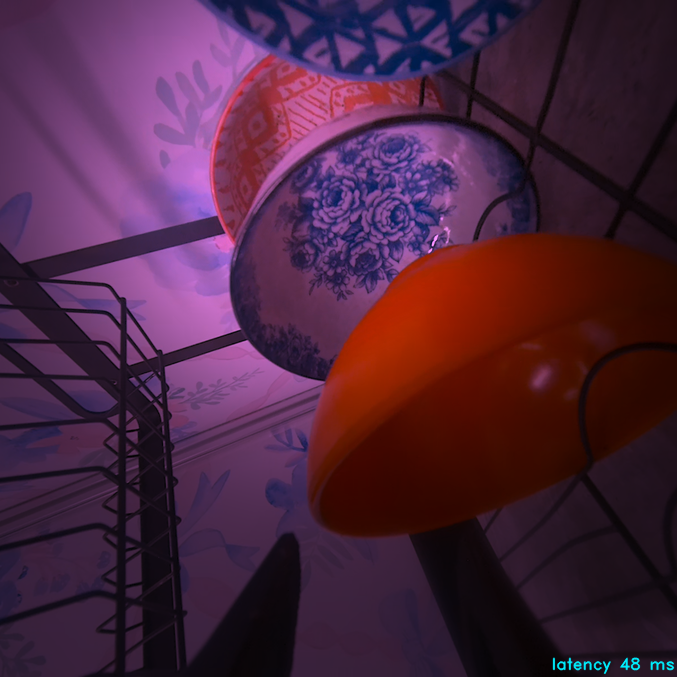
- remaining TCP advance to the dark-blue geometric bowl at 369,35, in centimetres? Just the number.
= 5.4
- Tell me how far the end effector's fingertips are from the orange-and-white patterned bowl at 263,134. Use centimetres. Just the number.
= 17.7
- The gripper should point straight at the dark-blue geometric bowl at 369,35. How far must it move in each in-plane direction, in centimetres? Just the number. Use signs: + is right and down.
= [+0.0, -10.8]
